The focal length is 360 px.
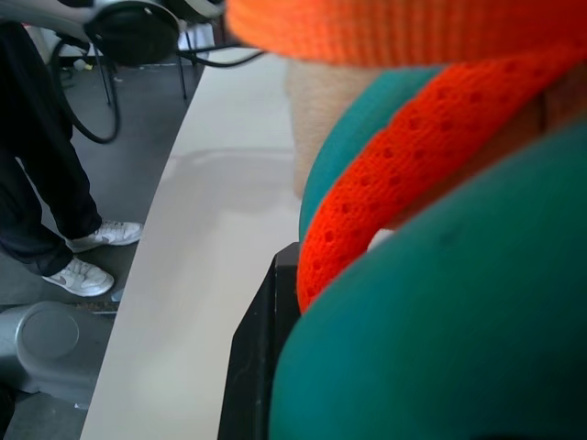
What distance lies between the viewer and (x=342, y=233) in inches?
2.73

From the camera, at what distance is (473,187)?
0.201ft

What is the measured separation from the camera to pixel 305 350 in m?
0.068

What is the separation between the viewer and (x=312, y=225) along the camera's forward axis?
0.228ft

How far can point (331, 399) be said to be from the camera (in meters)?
0.063

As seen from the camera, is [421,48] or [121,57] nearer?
[421,48]

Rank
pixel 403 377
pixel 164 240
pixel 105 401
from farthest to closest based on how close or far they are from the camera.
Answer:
1. pixel 164 240
2. pixel 105 401
3. pixel 403 377

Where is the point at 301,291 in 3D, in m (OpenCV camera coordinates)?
(0.002, 0.014, 0.072)

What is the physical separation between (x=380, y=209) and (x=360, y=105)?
2.0cm

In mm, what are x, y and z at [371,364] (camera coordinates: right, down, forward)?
(14, 25, 61)

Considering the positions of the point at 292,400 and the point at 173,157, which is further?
the point at 173,157

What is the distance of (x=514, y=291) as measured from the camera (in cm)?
5.7

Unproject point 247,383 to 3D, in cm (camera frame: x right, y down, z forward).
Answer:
(-0.8, 3.2, 7.0)

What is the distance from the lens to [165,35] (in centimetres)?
27.8

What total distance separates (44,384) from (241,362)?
16.26 inches

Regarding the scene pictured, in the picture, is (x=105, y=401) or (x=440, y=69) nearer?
(x=440, y=69)

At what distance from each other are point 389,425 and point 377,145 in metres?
0.048

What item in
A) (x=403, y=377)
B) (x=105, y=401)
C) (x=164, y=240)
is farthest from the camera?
(x=164, y=240)

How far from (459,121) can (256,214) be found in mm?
301

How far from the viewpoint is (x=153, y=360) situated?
0.866 feet

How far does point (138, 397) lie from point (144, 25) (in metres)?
0.271

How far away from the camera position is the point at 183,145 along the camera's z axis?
17.63 inches

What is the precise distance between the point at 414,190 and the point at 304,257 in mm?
24
